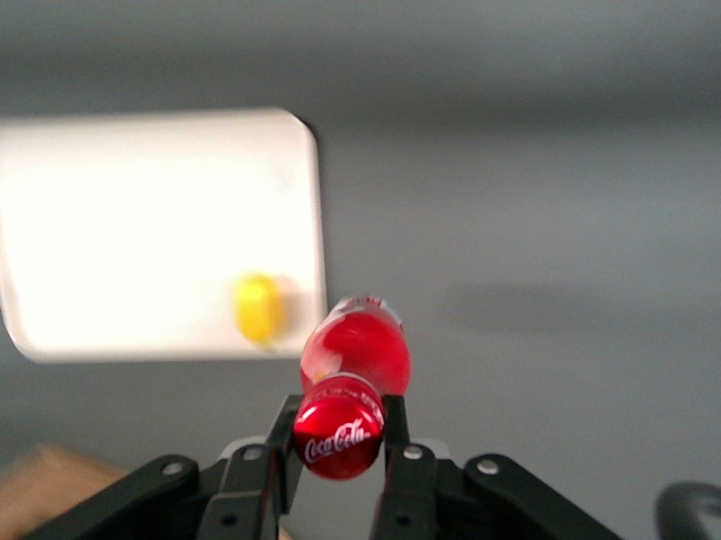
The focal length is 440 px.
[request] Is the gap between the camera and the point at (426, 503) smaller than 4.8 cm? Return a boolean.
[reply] False
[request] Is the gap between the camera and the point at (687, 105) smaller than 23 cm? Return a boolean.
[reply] False
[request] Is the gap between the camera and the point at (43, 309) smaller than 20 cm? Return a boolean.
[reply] False
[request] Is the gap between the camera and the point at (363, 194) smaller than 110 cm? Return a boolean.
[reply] True
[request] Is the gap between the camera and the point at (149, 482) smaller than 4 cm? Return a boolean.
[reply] False
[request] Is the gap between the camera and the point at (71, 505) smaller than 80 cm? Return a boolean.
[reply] True
